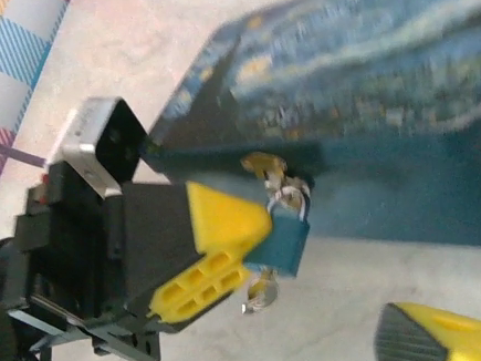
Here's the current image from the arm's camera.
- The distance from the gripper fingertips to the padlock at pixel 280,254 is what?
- 9.5 cm.
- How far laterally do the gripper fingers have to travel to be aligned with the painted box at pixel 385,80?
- 7.7 cm to the right.
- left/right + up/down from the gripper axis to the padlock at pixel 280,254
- 3.8 cm to the right and 4.0 cm down.
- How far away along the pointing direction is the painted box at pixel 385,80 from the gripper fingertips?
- 10.1 cm.
